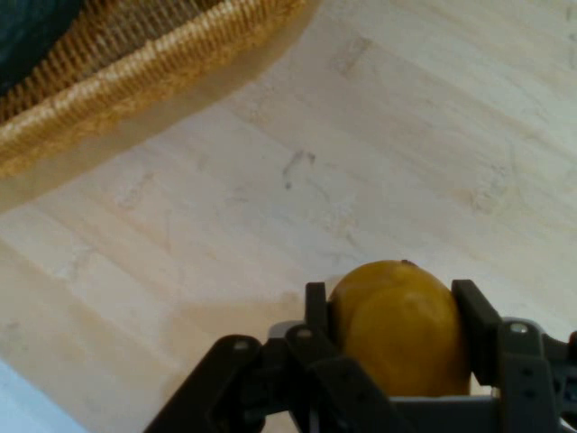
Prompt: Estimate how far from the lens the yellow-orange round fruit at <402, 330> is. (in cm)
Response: 14.8 cm

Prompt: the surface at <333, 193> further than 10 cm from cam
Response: yep

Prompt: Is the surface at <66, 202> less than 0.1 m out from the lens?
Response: nope

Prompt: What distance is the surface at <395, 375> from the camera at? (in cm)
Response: 14.5 cm

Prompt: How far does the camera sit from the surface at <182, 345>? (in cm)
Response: 24.0 cm

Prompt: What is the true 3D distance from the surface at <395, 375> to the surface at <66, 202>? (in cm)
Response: 18.4 cm

